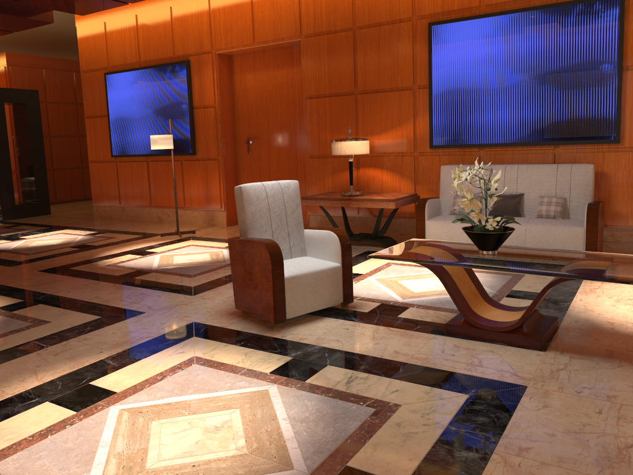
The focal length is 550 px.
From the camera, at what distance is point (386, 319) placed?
3850 mm

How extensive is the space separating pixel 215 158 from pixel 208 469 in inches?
264

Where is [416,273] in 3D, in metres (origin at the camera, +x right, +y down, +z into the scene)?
(0.94, 0.54, 5.13)

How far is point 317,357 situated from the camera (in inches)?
126

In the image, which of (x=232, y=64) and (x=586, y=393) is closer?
(x=586, y=393)

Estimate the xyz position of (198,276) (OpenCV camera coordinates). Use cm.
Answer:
(-115, 60, 533)

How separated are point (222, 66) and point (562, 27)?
4.80 m

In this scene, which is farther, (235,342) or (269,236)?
(269,236)

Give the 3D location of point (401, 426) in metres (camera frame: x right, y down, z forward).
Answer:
(0.37, 0.93, 2.41)

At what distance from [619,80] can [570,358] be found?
355cm

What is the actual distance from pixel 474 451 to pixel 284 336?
163 centimetres

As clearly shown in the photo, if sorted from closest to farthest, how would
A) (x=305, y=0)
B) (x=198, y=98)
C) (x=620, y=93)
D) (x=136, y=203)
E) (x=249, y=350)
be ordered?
(x=249, y=350)
(x=620, y=93)
(x=305, y=0)
(x=198, y=98)
(x=136, y=203)

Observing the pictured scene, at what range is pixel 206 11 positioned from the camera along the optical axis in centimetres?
815

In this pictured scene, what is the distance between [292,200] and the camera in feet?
14.0

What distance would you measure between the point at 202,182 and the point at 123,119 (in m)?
2.00

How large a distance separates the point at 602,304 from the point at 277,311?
2368mm

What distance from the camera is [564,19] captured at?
5.62 metres

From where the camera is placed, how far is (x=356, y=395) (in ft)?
8.90

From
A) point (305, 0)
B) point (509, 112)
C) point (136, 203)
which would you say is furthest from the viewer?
point (136, 203)

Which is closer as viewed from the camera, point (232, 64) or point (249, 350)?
point (249, 350)

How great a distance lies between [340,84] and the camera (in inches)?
281

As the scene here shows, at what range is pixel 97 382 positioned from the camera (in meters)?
2.98

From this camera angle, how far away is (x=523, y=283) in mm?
4650
